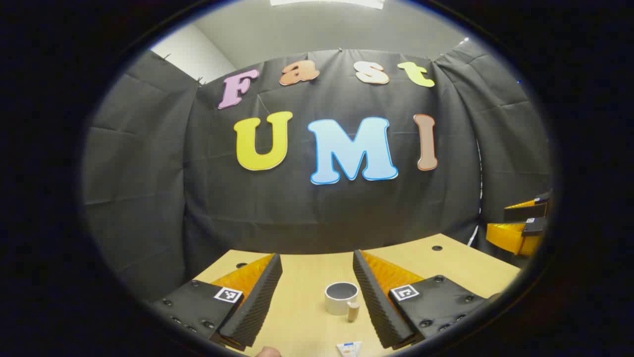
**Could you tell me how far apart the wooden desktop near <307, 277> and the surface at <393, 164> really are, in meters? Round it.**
0.54 m

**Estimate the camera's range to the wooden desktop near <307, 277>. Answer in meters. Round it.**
0.42 m

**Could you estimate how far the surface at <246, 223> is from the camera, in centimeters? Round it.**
59 cm

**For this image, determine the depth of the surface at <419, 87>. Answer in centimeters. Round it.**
50 cm

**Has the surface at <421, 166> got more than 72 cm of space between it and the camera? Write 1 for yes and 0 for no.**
0

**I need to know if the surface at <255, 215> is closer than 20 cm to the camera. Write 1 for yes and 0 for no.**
0

